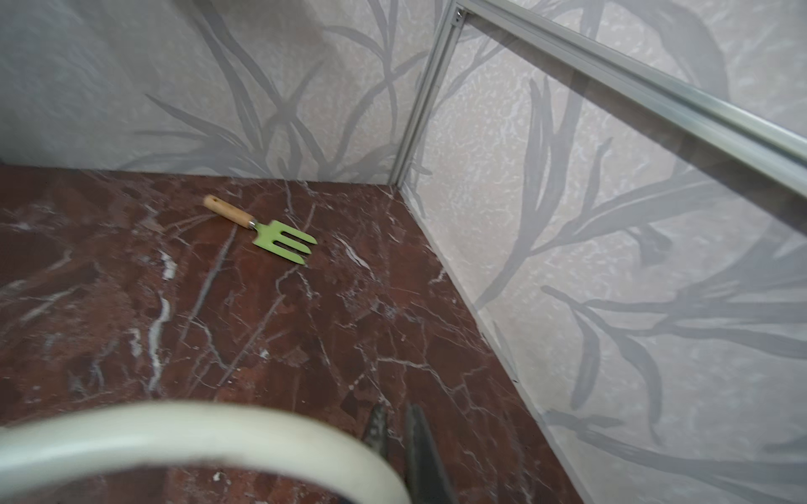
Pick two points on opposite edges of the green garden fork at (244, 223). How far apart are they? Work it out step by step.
Actual size ≈ 18.6 cm
Edge pixels: (205, 206), (310, 252)
Size in the image = √((310 - 205)² + (252 - 206)²) = 115 px
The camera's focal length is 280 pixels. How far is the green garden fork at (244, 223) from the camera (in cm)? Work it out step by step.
Distance from the camera = focal length · actual size / size in the image = 280 · 18.6 / 115 = 45.3 cm
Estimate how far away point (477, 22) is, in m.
0.521
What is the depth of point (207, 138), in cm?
55.1
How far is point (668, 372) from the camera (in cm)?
32.9
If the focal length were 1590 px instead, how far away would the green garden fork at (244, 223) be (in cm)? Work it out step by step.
Distance from the camera = focal length · actual size / size in the image = 1590 · 18.6 / 115 = 257.2 cm
